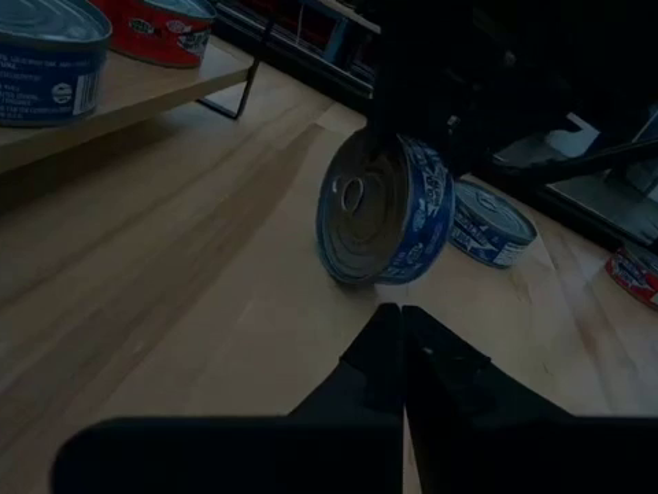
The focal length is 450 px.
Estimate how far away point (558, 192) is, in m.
0.600
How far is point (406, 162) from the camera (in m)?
0.211
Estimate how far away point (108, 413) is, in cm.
13.9
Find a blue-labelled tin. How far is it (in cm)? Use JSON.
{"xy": [385, 203], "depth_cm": 22.0}
